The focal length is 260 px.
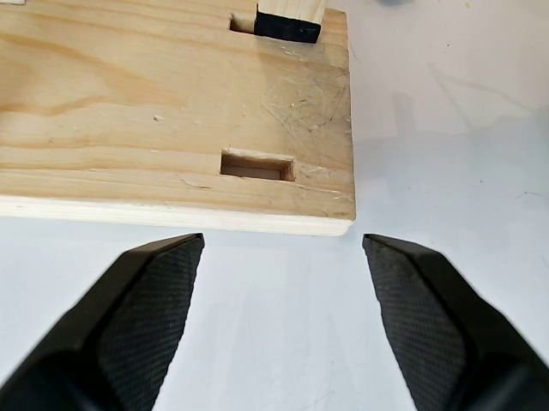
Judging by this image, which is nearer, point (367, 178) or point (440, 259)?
point (440, 259)

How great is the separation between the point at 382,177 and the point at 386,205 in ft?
0.06

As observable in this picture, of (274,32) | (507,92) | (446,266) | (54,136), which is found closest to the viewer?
(446,266)

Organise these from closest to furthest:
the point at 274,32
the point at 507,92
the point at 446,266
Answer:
the point at 446,266 < the point at 274,32 < the point at 507,92

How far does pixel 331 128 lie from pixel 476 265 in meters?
0.12

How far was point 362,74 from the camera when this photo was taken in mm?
181

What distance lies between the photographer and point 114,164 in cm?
11.6

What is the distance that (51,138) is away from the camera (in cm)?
11.4

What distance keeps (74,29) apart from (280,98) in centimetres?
10.8

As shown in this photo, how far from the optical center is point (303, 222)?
0.13 meters

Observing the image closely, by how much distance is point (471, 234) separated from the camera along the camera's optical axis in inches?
6.43

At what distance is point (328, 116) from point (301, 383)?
13.9cm

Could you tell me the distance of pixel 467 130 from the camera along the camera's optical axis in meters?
0.18

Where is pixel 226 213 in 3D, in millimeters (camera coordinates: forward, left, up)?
(125, 26, 5)

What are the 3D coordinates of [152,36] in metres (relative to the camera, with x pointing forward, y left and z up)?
(0.135, 0.067, 0.098)

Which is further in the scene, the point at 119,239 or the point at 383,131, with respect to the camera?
the point at 383,131

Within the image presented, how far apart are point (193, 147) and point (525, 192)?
0.712 feet

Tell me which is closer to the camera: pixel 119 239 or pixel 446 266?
pixel 446 266

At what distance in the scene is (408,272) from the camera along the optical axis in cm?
6.8

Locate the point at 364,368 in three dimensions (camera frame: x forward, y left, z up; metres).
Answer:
(0.135, -0.043, -0.075)

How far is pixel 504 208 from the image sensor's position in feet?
0.56

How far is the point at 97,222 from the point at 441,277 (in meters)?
0.15

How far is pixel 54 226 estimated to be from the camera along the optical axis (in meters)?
0.13
